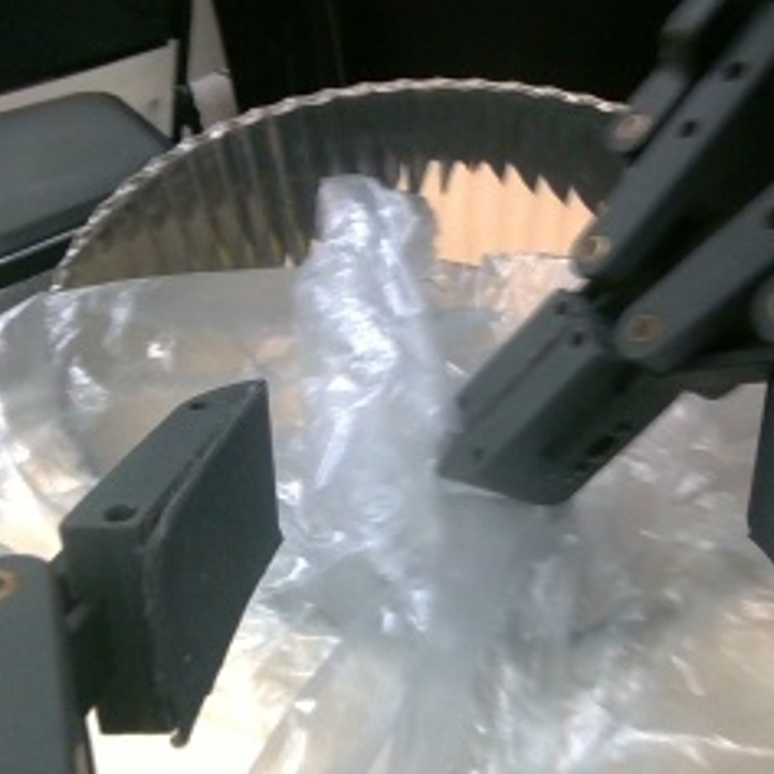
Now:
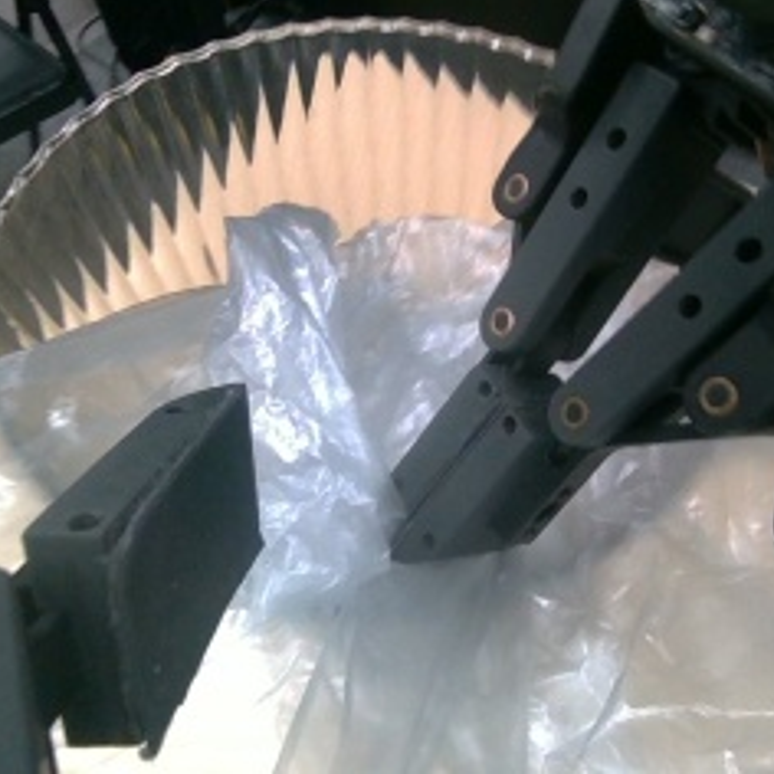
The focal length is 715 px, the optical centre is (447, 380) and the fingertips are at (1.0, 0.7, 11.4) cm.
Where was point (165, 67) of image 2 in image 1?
[281, 106]
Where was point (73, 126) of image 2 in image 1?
[189, 146]
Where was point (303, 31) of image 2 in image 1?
[414, 86]
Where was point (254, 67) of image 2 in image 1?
[365, 124]
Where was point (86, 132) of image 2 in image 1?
[201, 155]
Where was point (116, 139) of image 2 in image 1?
[226, 170]
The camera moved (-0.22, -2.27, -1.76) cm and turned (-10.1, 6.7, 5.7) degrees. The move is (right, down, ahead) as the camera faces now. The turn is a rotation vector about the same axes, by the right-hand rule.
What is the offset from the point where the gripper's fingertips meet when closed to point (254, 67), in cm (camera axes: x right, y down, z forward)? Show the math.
Match in image 1: (365, 124)
Lens distortion: small
With the camera's turn undone = (365, 124) rotated by (10.1, -6.7, -5.7) degrees = (233, -23)
Disparity in y = -23 - 67 = -90 px
Pixels from centre = -23 - 380 = -403 px
Depth = (focal length * move down - pixels from centre * move ahead) / disparity = (715 * (-2.27) - (-403) * (-1.76)) / (-90) = (-1623.05 - 709.28) / (-90) = -2332.33 / (-90) = 25.9 cm
Right of the camera = (x - centre x) * depth / focal length = (254 - 447) * 25.9 / 715 = -7.0 cm
Down from the camera = (y - centre y) * depth / focal length = (67 - 380) * 25.9 / 715 = -11.3 cm
Offset = (right, down, depth) - fingertips = (-7.0, -11.3, 25.9) - (1.0, 0.7, 11.4) = (-8.0, -12.0, 14.5) cm
Between the fingers? no
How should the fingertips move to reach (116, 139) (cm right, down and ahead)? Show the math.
Match in image 1: (226, 170)
Lens distortion: small
With the camera's turn undone = (226, 170) rotated by (10.1, -6.7, -5.7) degrees = (81, 41)
Disparity in y = 41 - 139 = -98 px
Pixels from centre = 41 - 380 = -339 px
Depth = (focal length * move down - pixels from centre * move ahead) / disparity = (715 * (-2.27) - (-339) * (-1.76)) / (-98) = (-1623.05 - 596.64) / (-98) = -2219.69 / (-98) = 22.6 cm
Right of the camera = (x - centre x) * depth / focal length = (116 - 447) * 22.6 / 715 = -10.5 cm
Down from the camera = (y - centre y) * depth / focal length = (139 - 380) * 22.6 / 715 = -7.6 cm
Offset = (right, down, depth) - fingertips = (-10.5, -7.6, 22.6) - (1.0, 0.7, 11.4) = (-11.5, -8.3, 11.2) cm
Between the fingers? no
